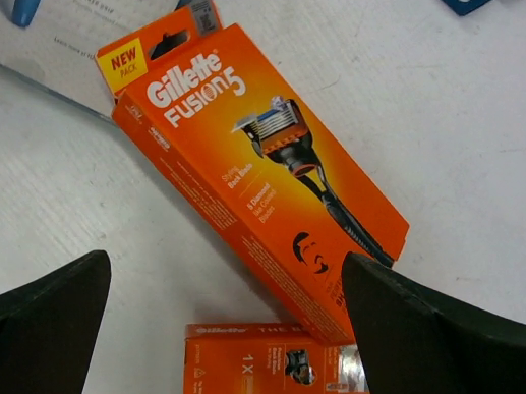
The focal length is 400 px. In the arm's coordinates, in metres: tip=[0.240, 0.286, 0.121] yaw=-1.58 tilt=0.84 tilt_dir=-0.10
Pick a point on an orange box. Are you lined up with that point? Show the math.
Orange box: at (211, 112)
Where the gripper would land, going straight down: (202, 226)
Gap right in the image ≈ 0.001 m
Gap up in the image ≈ 0.065 m
Image right, in the arm's axes = (cos(yaw), sin(yaw)) = (cos(-1.58), sin(-1.58)) = (-0.009, -1.000)
Image up, in the arm's axes = (-sin(yaw), cos(yaw)) = (1.000, -0.009)
Move = gap right · image right + gap up · image up = 0.001 · (-0.009, -1.000) + 0.065 · (1.000, -0.009) = (0.065, -0.002) m
Goal = tip + move = (0.240, 0.286) + (0.065, -0.002) = (0.305, 0.284) m
Length of the move = √(0.065² + (-0.002)²) = 0.065 m
Lined up (within 0.02 m)? 0.065 ≥ 0.02, so no
